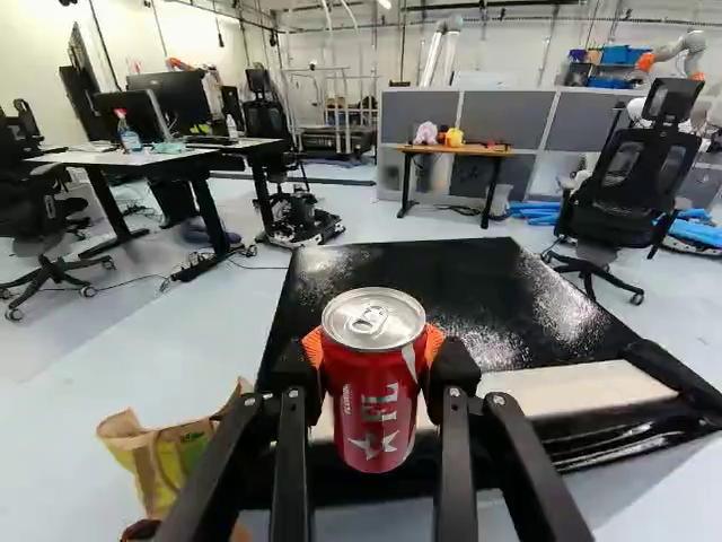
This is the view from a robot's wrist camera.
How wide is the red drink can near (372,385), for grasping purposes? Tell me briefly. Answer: About 4.7 centimetres, judging by the image.
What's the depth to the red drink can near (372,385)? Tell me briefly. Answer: Looks like 13.5 centimetres.
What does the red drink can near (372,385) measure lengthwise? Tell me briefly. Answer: About 11.6 centimetres, I think.
